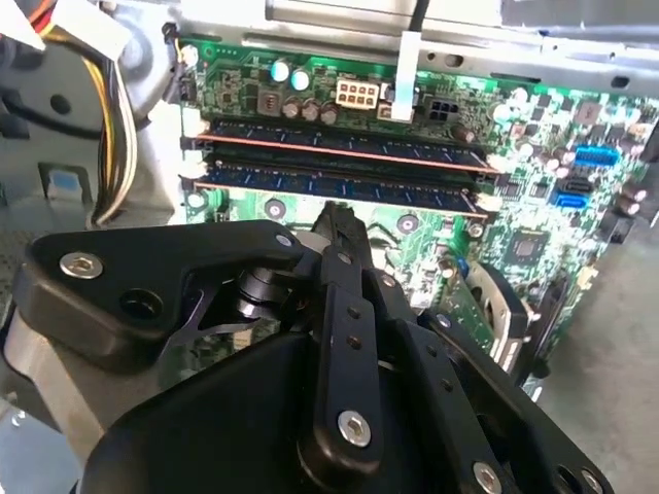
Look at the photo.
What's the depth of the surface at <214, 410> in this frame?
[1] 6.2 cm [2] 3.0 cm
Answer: 1
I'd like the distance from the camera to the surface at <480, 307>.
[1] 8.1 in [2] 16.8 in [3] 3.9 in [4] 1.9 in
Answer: 1
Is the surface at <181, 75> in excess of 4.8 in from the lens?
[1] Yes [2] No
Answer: 1
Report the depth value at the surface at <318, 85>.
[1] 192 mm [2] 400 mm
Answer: 1
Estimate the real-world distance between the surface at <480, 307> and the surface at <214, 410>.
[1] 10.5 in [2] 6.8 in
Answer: 2
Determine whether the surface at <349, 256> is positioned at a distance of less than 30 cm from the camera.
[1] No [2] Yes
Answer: 2
